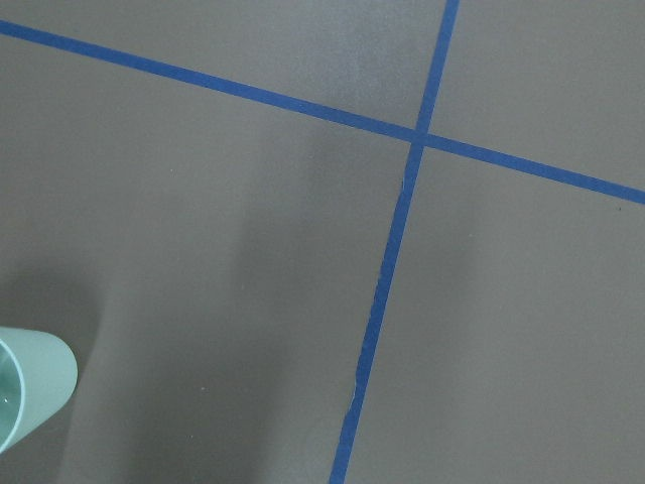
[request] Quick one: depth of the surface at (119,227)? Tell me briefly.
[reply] About 33.2 cm.
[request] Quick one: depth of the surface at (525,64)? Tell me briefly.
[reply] About 36.6 cm.
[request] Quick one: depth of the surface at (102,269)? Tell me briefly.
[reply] About 32.7 cm.
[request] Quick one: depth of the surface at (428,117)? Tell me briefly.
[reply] About 35.6 cm.
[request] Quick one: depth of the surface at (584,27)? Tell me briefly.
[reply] About 37.3 cm.
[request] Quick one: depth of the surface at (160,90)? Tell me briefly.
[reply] About 34.6 cm.
